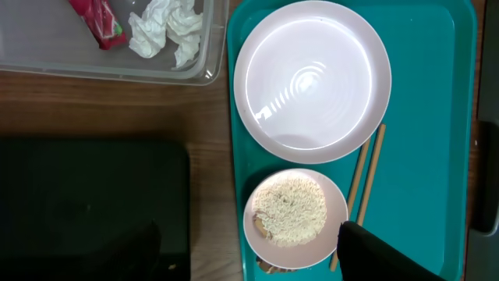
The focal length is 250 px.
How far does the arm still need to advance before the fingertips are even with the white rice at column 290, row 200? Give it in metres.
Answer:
0.178 metres
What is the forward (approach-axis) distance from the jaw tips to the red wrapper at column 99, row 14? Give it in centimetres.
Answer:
21.7 centimetres
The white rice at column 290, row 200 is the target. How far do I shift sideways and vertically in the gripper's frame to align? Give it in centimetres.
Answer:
Right: 5.0 centimetres, down: 13.0 centimetres
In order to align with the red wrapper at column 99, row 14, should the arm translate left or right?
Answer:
Left
